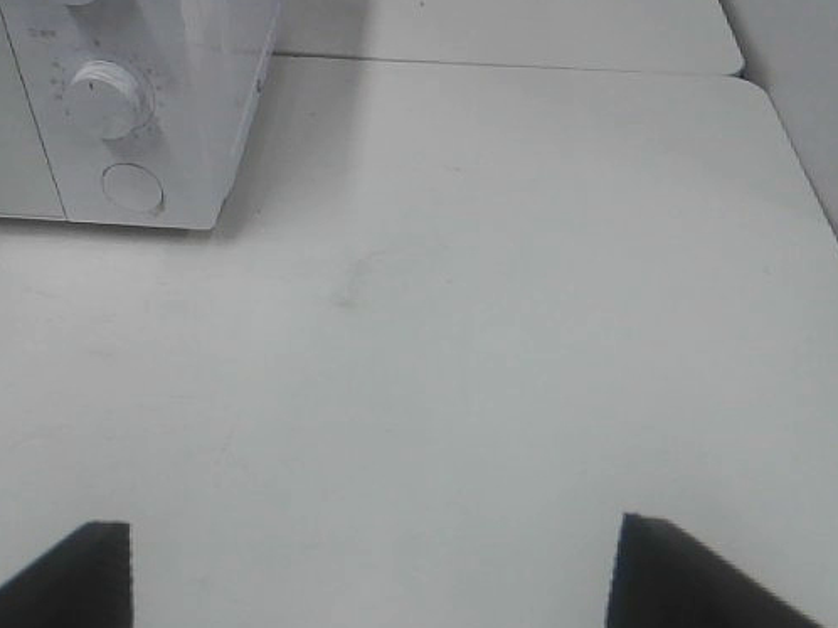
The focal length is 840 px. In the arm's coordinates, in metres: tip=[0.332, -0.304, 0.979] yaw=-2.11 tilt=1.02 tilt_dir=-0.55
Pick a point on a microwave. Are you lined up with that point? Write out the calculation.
Microwave: at (196, 91)
Going straight down, the gripper lands: below the picture
Error right in the picture ≈ -0.084 m
Error up in the picture ≈ 0.343 m
Picture right, in the arm's axes = (cos(yaw), sin(yaw)) = (cos(-2.11), sin(-2.11)) = (-0.513, -0.858)
Picture up, in the arm's axes = (-sin(yaw), cos(yaw)) = (0.858, -0.513)
Move = error right · picture right + error up · picture up = -0.084 · (-0.513, -0.858) + 0.343 · (0.858, -0.513) = (0.337, -0.104) m
New position = tip + move = (0.332, -0.304) + (0.337, -0.104) = (0.669, -0.408) m
Distance to move = √(0.337² + (-0.104)²) = 0.353 m
Lined up (within 0.02 m)? 0.353 ≥ 0.02, so no
